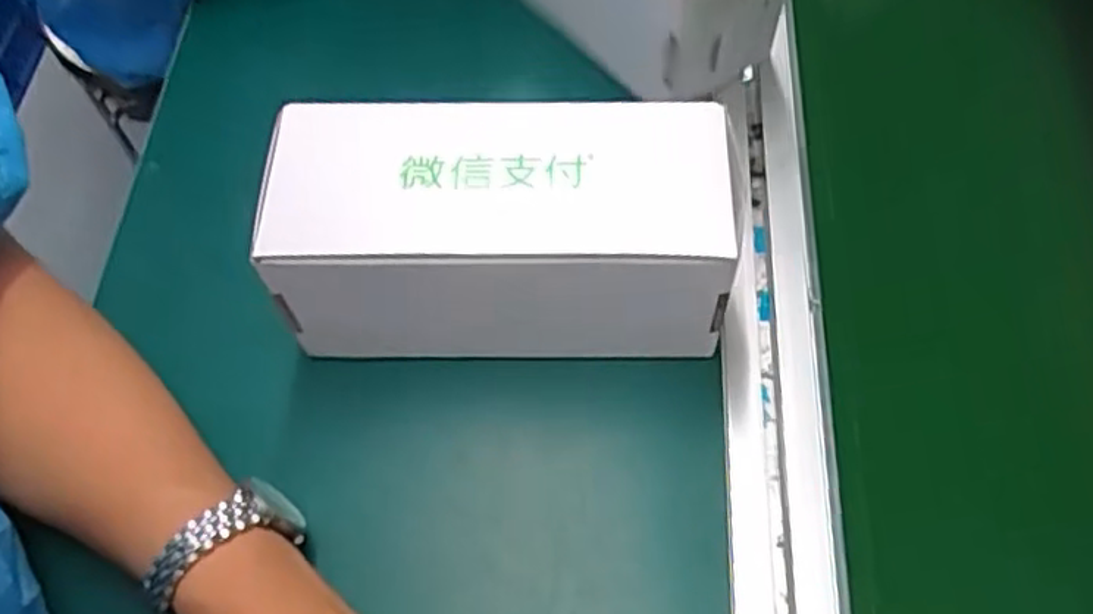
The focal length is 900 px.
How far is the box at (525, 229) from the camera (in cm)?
38.0
